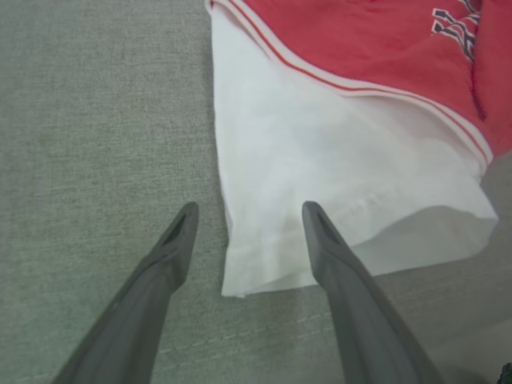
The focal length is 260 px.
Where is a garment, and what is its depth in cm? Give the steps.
Pixel: (362, 155)
Endpoints: (218, 151), (461, 141)
Span in pixels = sqrt((461 - 218)^2 + (151 - 141)^2) = 243 px
True span: about 11.7 cm
Depth = focal length * true span / span in pixels = 260 * 11.7 / 243 = 12.5 cm
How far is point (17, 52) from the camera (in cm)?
12.3
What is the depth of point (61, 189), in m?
0.101
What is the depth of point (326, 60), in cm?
13.8
